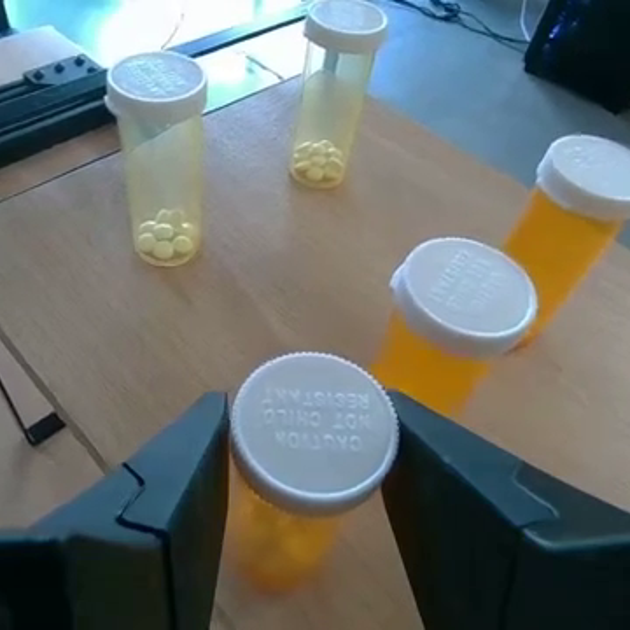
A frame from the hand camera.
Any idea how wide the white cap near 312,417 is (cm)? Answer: Something like 2.6 centimetres.
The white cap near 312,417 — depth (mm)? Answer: Approximately 91 millimetres.
